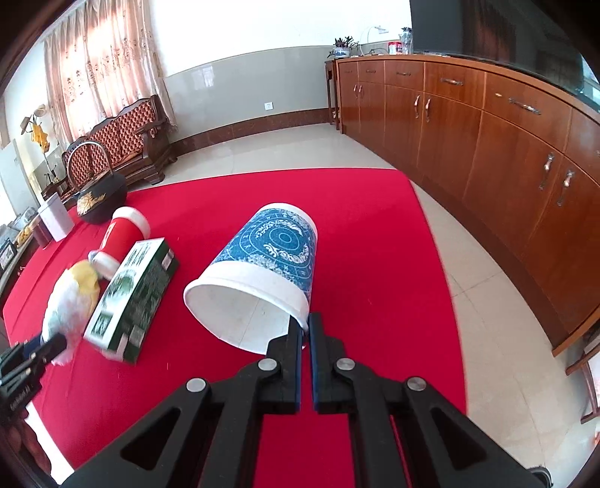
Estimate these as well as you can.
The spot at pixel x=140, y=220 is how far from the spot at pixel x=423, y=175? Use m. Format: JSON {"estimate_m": 1.283}
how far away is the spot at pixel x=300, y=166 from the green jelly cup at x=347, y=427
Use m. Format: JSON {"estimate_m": null}
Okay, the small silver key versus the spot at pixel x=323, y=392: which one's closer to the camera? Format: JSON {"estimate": null}
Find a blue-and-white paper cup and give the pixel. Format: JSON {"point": [263, 270]}
